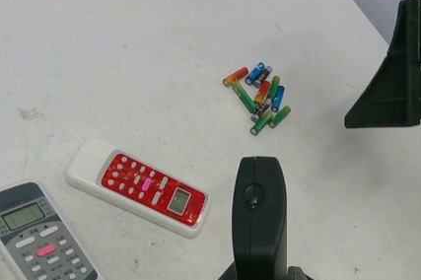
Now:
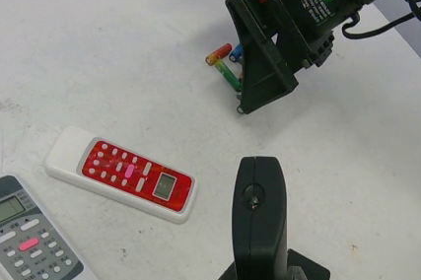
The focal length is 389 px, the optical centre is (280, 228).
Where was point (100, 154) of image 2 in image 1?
[119, 166]
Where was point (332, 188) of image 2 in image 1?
[338, 212]
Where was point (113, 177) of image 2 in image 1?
[131, 190]
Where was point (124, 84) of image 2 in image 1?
[145, 100]
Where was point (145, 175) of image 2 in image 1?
[161, 189]
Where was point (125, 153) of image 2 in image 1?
[143, 167]
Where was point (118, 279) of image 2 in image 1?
out of view
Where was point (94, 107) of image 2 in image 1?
[115, 121]
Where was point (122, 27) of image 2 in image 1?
[146, 46]
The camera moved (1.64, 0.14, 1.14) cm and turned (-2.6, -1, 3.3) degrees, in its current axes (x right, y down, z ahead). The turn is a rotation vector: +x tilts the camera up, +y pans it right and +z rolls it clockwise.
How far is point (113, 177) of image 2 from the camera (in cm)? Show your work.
Same point in image 1: (131, 190)
Lens distortion: small
Without the rotation = (131, 190) rotated by (2.6, 1, -3.3) degrees = (136, 181)
Parallax in x = 136 - 113 = 23 px
Pixels from centre = 136 - 280 = -144 px
Depth = (focal length × move right - pixels from centre × move ahead) / parallax = (389 × 1.64 - (-144) × 1.14) / 23 = (637.96 - (-164.16)) / 23 = 802.12 / 23 = 34.9 cm
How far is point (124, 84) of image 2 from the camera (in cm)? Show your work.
Same point in image 1: (145, 100)
Lens distortion: small
Without the rotation = (145, 100) rotated by (2.6, 1, -3.3) degrees = (143, 89)
Parallax in x = 143 - 124 = 19 px
Pixels from centre = 143 - 280 = -137 px
Depth = (focal length × move right - pixels from centre × move ahead) / parallax = (389 × 1.64 - (-137) × 1.14) / 19 = (637.96 - (-156.18)) / 19 = 794.14 / 19 = 41.8 cm
